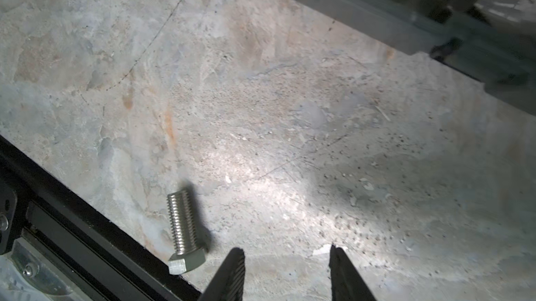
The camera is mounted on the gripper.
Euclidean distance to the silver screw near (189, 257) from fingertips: 95 mm
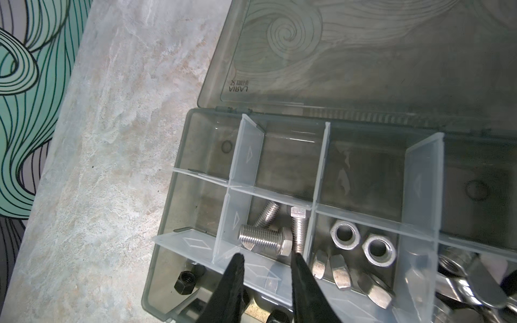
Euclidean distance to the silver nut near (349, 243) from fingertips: 103 mm
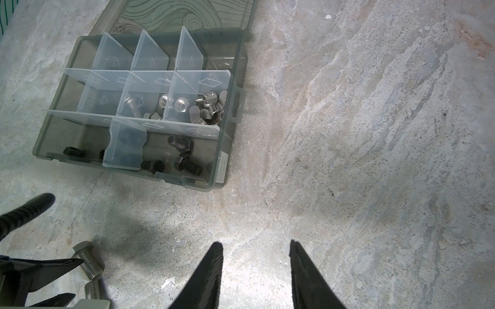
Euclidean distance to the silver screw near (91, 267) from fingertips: 278 mm
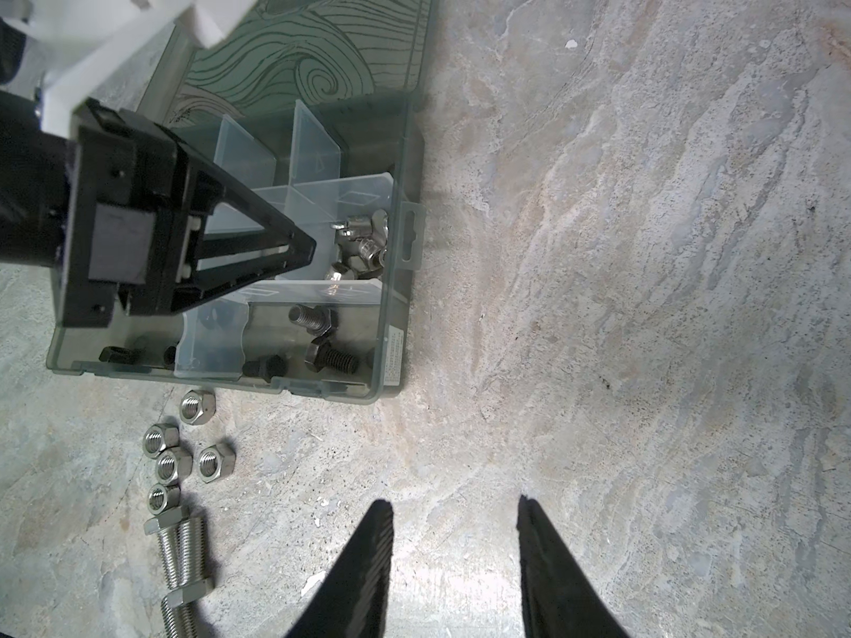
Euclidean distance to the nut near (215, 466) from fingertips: 268 mm
